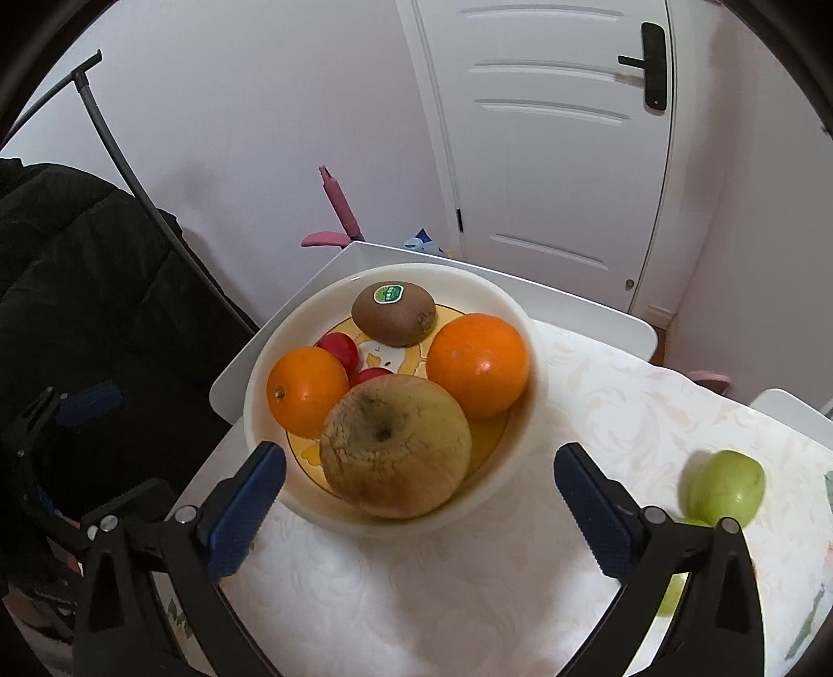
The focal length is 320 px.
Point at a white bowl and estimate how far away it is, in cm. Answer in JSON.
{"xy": [261, 417], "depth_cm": 19.4}
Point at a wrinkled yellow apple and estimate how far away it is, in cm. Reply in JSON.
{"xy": [396, 448], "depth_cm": 12.5}
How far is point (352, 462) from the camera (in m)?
0.125
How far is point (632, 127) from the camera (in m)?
0.560
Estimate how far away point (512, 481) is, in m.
0.167
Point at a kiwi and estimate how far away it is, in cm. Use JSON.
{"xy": [393, 314], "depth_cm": 21.1}
